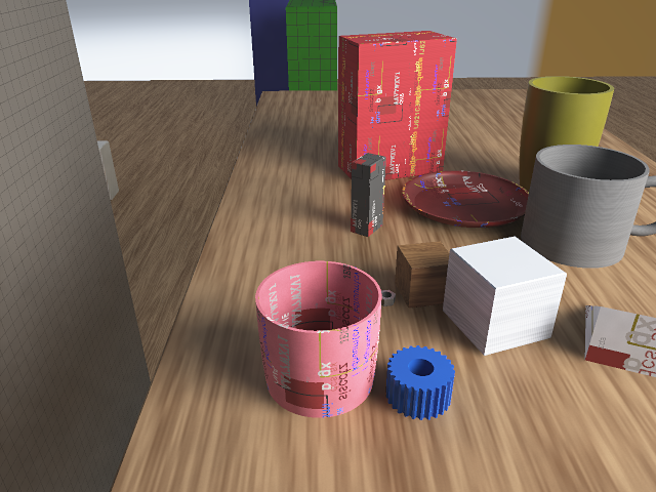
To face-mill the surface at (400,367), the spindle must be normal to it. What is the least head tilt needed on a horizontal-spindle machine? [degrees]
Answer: ~90 deg
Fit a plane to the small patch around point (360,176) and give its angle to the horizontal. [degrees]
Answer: ~90 deg
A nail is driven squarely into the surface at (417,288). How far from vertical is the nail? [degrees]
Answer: ~90 deg
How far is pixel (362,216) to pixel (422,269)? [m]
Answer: ~0.13 metres
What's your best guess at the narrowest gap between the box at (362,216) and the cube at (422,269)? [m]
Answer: ~0.08 metres
